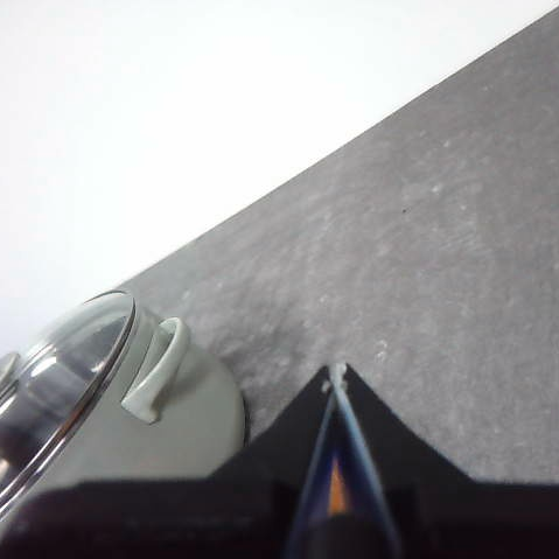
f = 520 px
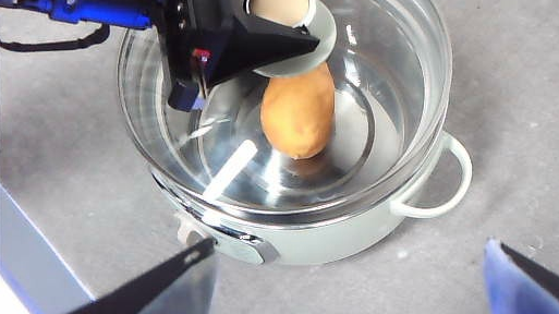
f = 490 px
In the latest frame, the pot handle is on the right.
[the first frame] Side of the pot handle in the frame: left.
